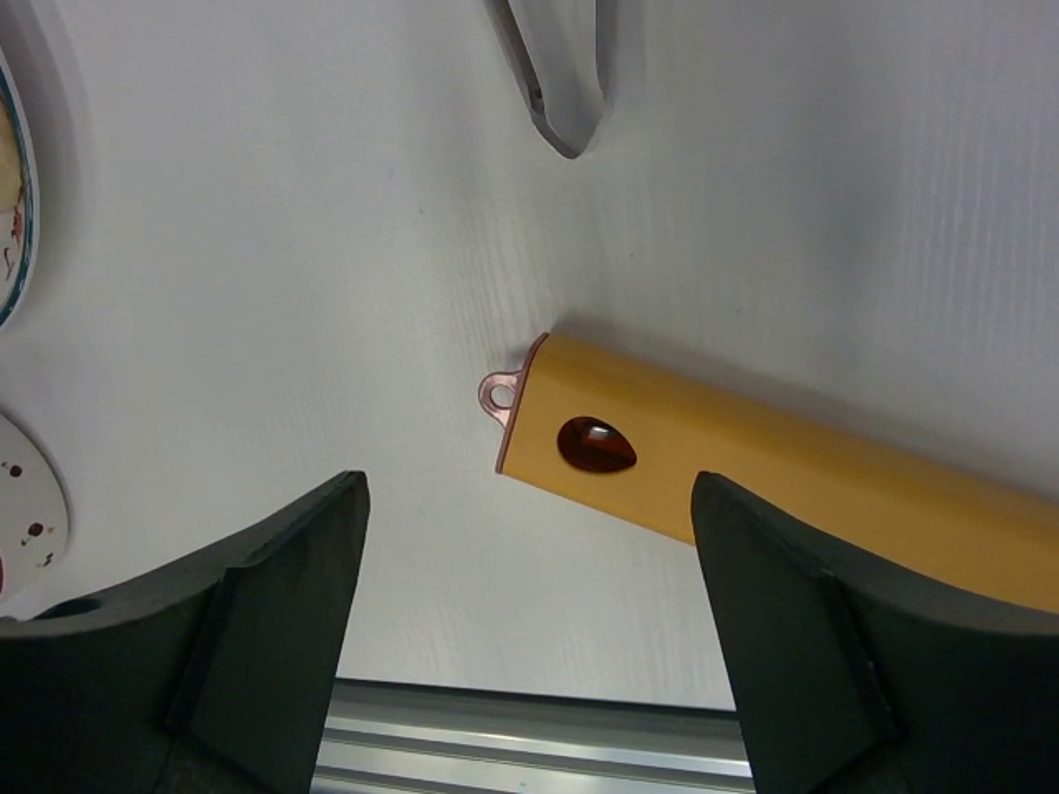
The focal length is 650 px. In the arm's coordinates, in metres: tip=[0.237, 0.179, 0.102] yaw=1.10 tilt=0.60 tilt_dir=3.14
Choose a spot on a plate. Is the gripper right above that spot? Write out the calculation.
Plate: pixel (17, 222)
Spot straight below the gripper: (590, 398)
Offset right in the picture ≈ -0.231 m
Offset up in the picture ≈ 0.052 m
Picture right, in the arm's axes = (cos(yaw), sin(yaw)) = (cos(1.10), sin(1.10)) = (0.454, 0.891)
Picture up, in the arm's axes = (-sin(yaw), cos(yaw)) = (-0.891, 0.454)
Move = offset right × picture right + offset up × picture up = -0.231 × (0.454, 0.891) + 0.052 × (-0.891, 0.454) = (-0.151, -0.182) m
Target = tip + move = (0.237, 0.179) + (-0.151, -0.182) = (0.086, -0.003) m
Distance to move = √((-0.151)² + (-0.182)²) = 0.236 m
Lined up (within 0.02 m)? 0.236 ≥ 0.02, so no
